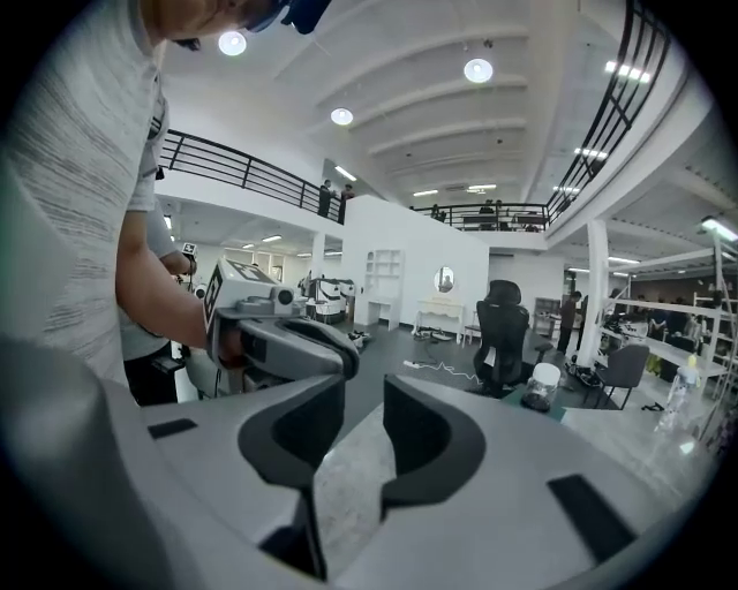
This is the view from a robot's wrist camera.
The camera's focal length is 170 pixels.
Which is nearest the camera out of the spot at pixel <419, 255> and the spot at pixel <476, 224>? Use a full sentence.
Measured from the camera, the closer of the spot at pixel <419, 255> and the spot at pixel <476, 224> is the spot at pixel <419, 255>.
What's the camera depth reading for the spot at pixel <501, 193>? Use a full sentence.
Along the camera's viewing axis, the spot at pixel <501, 193> is 622 cm out.
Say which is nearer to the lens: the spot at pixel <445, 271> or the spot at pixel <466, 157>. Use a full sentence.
Of the spot at pixel <445, 271> and the spot at pixel <466, 157>, nearest the camera position is the spot at pixel <445, 271>.
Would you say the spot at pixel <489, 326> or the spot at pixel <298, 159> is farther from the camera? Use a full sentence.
Between the spot at pixel <489, 326> and the spot at pixel <298, 159>, the object deeper in the scene is the spot at pixel <298, 159>.
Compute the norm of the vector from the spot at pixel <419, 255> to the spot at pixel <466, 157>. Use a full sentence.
The spot at pixel <466, 157> lies at a distance from the spot at pixel <419, 255> of about 497 cm.
